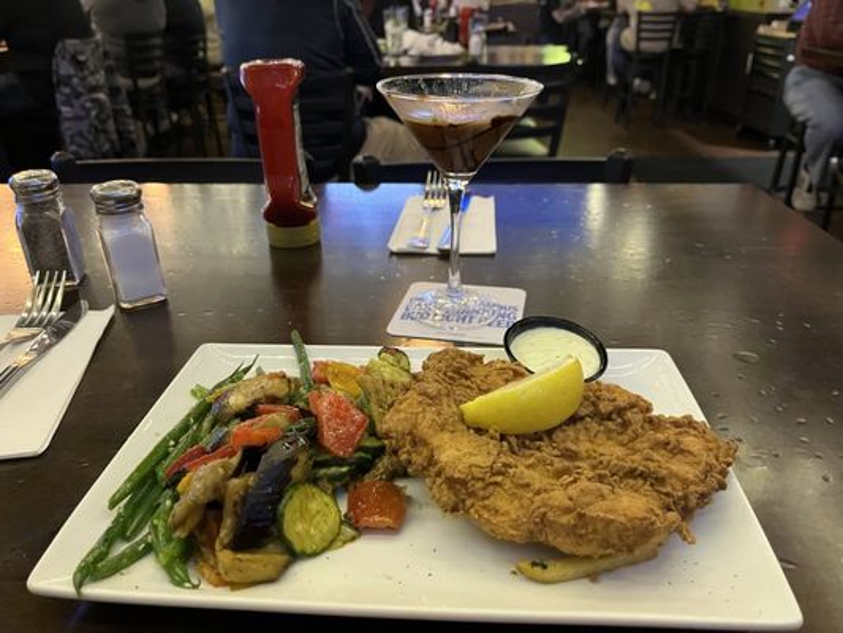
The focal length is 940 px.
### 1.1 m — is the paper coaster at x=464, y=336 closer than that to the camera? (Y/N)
Y

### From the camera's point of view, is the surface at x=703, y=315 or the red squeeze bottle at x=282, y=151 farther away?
The red squeeze bottle at x=282, y=151

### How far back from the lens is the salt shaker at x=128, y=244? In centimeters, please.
68 cm

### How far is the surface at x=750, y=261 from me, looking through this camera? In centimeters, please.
76 cm

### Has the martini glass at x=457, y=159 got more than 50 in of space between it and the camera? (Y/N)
N

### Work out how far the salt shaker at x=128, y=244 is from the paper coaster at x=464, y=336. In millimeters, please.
252 mm

